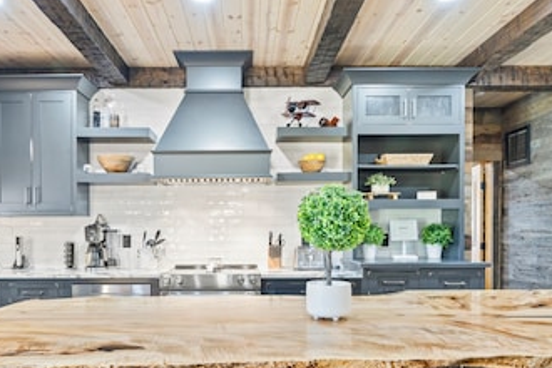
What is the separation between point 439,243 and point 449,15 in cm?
187

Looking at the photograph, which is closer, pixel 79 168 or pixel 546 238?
pixel 79 168

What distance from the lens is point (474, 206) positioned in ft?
22.9

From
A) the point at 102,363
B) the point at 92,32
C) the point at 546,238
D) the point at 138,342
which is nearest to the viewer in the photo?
the point at 102,363

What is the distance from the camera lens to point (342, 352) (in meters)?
1.13

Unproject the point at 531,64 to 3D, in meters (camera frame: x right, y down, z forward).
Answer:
(2.24, -1.03, 4.48)

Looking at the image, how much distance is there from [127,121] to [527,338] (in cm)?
391

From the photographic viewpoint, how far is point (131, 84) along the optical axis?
14.2 ft

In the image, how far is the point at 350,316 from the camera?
64.3 inches

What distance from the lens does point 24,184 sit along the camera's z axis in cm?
390

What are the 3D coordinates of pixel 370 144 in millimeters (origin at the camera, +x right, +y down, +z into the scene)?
(875, -345, 4579)

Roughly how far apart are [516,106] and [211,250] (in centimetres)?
381

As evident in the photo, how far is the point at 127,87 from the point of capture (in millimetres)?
4387

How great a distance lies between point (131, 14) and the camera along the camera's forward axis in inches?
128

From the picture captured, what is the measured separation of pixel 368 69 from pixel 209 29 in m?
1.43

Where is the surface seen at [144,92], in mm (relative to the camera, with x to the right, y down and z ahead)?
(-1261, -841, 4480)

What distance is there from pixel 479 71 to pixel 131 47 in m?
2.95

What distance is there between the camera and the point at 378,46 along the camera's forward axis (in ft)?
12.8

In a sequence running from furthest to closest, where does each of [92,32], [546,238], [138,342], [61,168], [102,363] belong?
[546,238], [61,168], [92,32], [138,342], [102,363]

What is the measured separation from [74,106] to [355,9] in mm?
2447

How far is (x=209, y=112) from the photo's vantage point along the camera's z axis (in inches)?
161

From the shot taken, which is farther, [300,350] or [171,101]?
[171,101]

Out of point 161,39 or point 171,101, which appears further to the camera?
point 171,101
